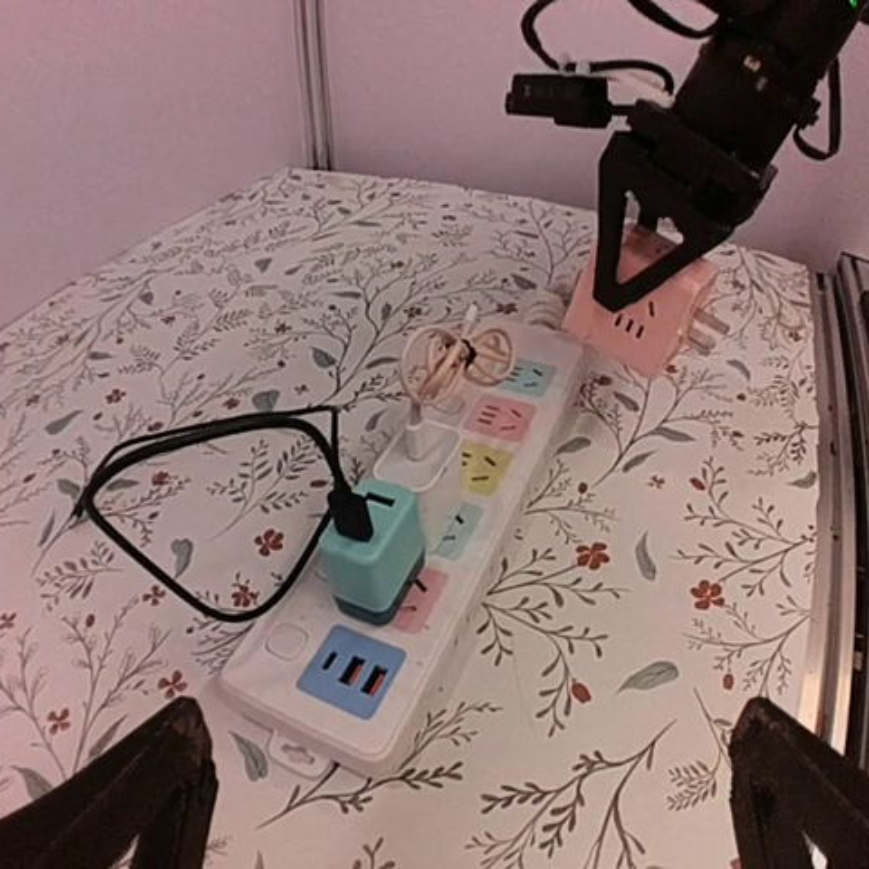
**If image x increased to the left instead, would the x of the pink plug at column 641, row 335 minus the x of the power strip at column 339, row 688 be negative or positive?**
negative

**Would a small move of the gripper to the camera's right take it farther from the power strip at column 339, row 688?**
yes

